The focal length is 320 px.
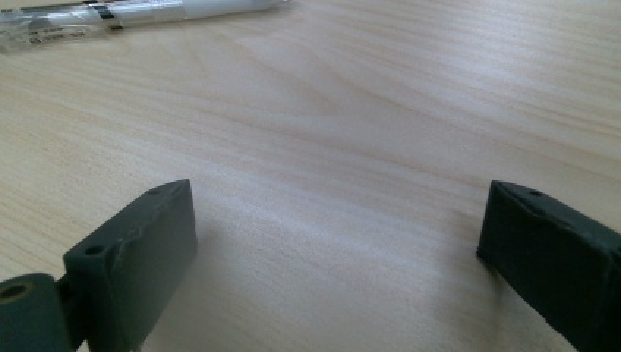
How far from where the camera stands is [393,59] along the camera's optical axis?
13.7 centimetres

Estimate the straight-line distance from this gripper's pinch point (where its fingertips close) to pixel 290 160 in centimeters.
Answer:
2.0

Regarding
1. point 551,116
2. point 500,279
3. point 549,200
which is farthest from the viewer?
point 551,116

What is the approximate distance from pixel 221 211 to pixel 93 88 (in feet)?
0.26

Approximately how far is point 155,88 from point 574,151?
0.534 feet

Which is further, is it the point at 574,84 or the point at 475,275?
the point at 574,84

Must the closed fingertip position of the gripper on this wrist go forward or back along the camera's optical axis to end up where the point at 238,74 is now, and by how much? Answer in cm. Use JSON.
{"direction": "forward", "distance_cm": 2.1}

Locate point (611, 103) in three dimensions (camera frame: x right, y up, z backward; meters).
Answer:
(0.120, 0.029, -0.126)

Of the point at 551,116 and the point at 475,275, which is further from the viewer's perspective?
the point at 551,116

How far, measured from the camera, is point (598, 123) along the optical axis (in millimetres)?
122

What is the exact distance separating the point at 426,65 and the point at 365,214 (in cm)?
7.5

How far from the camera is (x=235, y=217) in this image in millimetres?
104

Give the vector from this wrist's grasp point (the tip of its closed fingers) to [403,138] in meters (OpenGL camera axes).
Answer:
(0.026, 0.020, -0.006)

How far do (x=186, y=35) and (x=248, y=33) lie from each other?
0.03 m

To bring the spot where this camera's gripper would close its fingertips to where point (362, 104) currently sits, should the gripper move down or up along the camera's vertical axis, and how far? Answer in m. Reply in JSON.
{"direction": "up", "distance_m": 0.034}

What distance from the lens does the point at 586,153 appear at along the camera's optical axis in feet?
0.38

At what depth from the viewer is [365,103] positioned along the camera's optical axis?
126 mm

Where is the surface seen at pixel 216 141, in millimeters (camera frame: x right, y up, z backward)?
(-35, 13, -118)

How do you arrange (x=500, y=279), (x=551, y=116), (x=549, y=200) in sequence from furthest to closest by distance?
(x=551, y=116), (x=500, y=279), (x=549, y=200)

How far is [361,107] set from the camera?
12.5 centimetres

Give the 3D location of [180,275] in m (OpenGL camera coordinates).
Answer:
(-0.032, -0.025, -0.080)

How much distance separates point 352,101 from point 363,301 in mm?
74

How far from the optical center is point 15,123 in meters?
0.12

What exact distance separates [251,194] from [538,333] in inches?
3.71

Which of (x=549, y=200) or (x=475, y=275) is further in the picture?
(x=475, y=275)

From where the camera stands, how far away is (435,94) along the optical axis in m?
0.13

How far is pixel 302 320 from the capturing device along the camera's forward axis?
9.0 cm
